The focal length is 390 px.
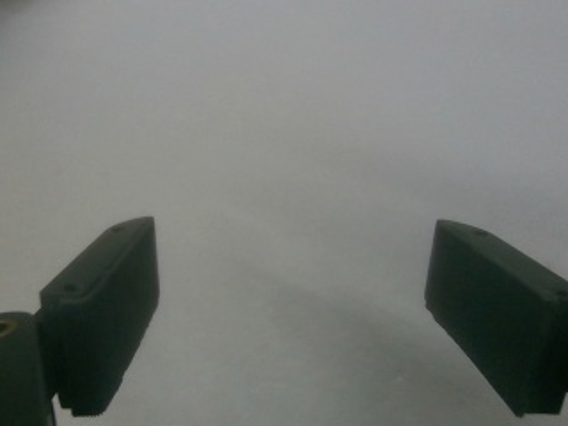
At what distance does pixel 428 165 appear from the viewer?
6.47 inches

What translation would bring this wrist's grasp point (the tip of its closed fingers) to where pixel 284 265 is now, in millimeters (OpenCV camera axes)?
(-1, 14, 35)

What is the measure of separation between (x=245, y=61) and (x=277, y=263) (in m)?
0.126

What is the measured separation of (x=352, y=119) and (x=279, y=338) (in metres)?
0.105

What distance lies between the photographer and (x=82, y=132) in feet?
0.660

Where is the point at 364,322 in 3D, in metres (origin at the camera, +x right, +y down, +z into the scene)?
(0.027, 0.037, 0.133)

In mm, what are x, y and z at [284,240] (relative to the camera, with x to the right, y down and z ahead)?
(0, 11, 153)

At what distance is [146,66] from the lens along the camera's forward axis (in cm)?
22.4

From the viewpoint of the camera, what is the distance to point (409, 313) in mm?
133

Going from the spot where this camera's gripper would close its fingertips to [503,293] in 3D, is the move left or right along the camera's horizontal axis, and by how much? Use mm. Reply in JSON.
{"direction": "right", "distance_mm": 41}

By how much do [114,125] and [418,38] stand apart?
0.168 metres

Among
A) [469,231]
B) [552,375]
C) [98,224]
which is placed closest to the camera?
[552,375]

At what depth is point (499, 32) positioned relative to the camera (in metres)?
0.202

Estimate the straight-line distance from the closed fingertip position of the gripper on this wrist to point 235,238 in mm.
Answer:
48

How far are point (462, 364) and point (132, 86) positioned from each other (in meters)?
0.209

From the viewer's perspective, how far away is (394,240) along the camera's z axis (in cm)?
14.8

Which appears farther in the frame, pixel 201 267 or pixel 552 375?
pixel 201 267

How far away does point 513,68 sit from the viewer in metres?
0.188

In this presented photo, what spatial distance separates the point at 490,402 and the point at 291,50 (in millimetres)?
185

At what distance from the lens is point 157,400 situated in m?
0.127

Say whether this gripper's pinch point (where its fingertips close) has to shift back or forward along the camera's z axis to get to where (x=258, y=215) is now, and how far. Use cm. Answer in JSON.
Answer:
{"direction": "forward", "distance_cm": 4.8}

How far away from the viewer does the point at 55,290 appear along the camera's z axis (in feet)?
0.201

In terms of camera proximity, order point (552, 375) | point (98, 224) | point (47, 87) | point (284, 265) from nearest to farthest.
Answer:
point (552, 375), point (284, 265), point (98, 224), point (47, 87)

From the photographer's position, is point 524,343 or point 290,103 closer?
point 524,343

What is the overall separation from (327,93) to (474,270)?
0.133 metres

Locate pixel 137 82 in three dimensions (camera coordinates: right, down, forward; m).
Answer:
(-0.085, -0.076, 0.218)

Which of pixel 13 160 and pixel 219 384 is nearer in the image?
pixel 219 384
